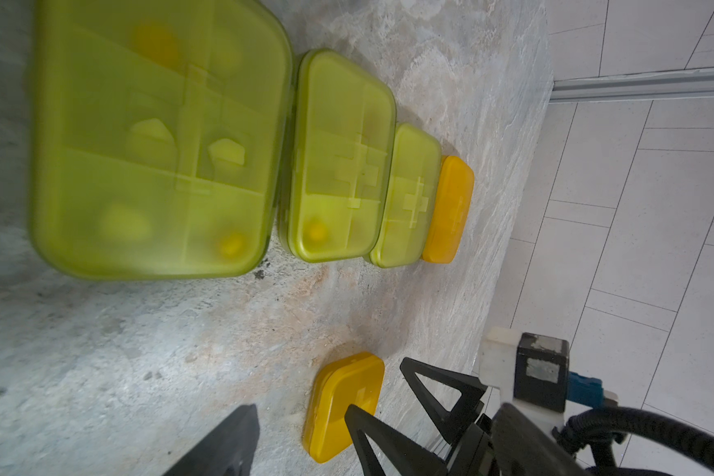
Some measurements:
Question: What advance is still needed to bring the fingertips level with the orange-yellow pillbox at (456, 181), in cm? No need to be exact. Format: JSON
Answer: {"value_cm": 19}

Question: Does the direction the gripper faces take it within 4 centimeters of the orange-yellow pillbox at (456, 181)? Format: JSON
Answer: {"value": false}

